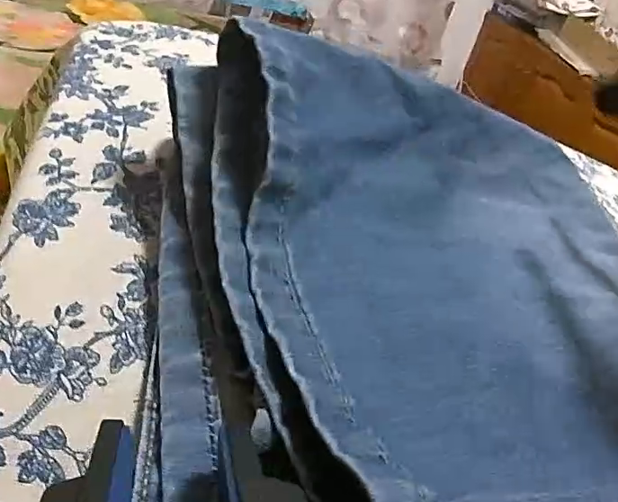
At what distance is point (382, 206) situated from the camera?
0.707 feet

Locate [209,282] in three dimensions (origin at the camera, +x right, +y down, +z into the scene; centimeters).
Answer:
(-3.1, 0.9, 16.8)

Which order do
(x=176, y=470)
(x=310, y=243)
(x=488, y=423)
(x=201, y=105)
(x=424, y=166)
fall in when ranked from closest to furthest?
(x=176, y=470) < (x=488, y=423) < (x=310, y=243) < (x=201, y=105) < (x=424, y=166)

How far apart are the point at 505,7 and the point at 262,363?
2451 mm

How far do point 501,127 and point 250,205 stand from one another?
0.178 m

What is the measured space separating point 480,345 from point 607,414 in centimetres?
6.1

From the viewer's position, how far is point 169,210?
195 mm

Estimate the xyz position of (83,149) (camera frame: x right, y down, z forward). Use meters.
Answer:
(-0.101, -0.048, 0.235)

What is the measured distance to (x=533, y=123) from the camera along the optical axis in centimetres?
198.6

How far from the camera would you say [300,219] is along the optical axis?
0.190 metres

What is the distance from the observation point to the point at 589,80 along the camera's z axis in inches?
67.87

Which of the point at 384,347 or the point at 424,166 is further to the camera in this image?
the point at 424,166

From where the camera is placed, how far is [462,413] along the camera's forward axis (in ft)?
0.532

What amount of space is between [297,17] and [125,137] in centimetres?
183.4

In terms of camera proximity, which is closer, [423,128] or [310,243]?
[310,243]

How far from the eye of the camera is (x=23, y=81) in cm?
69.0

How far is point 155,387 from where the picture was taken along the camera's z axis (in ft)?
0.479

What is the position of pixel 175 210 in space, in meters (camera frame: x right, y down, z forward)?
(-0.047, -0.015, 0.195)

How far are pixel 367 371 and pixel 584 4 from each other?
237.6 centimetres

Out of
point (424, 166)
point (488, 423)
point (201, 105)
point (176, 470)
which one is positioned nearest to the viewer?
point (176, 470)

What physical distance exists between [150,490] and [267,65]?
145 mm

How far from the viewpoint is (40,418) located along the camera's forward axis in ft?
0.427

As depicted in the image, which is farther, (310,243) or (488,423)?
(310,243)
